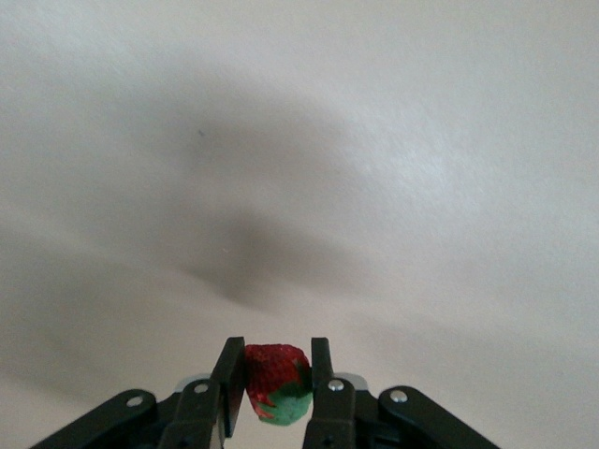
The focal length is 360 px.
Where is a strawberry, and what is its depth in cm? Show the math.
Pixel: (277, 369)
Opposite edges: (276, 345), (280, 425)
Size in the image = √((280 − 276)² + (425 − 345)²) = 80 px
Real size ≈ 3.1 cm
Depth = focal length × real size ÷ size in the image = 360 × 3.1 ÷ 80 = 13.9 cm
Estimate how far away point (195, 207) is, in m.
0.240
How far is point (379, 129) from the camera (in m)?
0.223
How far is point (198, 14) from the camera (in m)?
0.214
